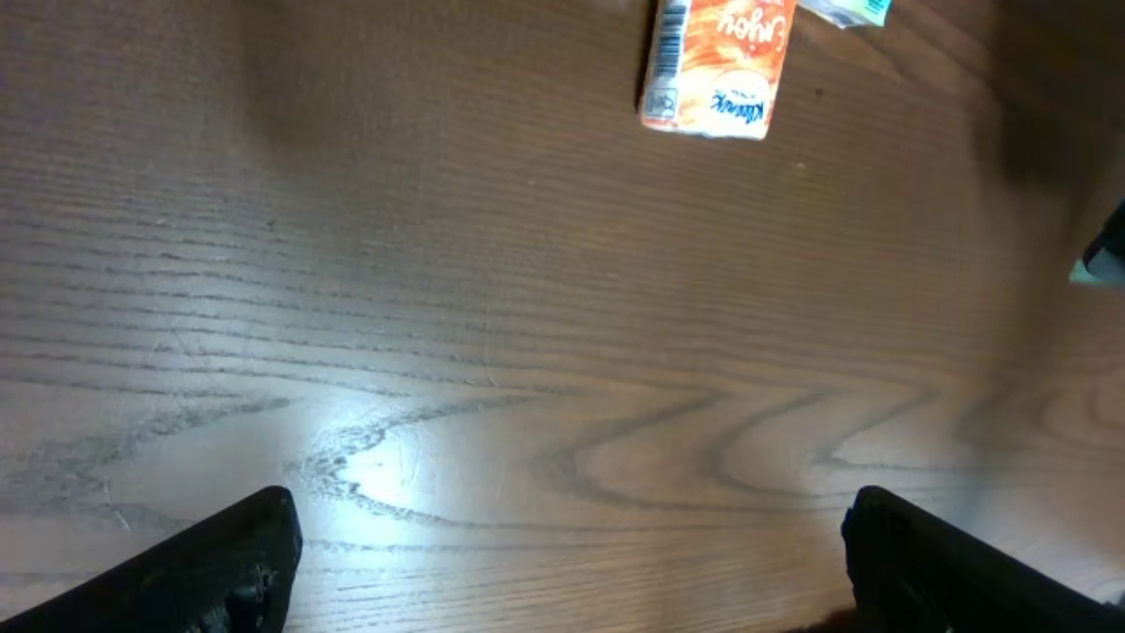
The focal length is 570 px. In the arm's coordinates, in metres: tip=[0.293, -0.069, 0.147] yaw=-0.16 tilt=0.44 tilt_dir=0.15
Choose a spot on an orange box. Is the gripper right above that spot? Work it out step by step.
Orange box: pixel (721, 37)
Where the gripper would land: (404, 283)
Offset right in the image: about 0.121 m
Offset up in the image: about 0.095 m
Image right, in the arm's axes = (cos(yaw), sin(yaw)) = (cos(-0.16), sin(-0.16)) = (0.987, -0.159)
Image up, in the arm's axes = (-sin(yaw), cos(yaw)) = (0.159, 0.987)
Move = offset right * image right + offset up * image up = 0.121 * (0.987, -0.159) + 0.095 * (0.159, 0.987) = (0.135, 0.075) m
Target = tip + move = (0.293, -0.069) + (0.135, 0.075) = (0.428, 0.006) m
Length of the move = sqrt(0.135^2 + 0.075^2) = 0.154 m
Lined up (within 0.02 m)? 0.154 >= 0.02, so no
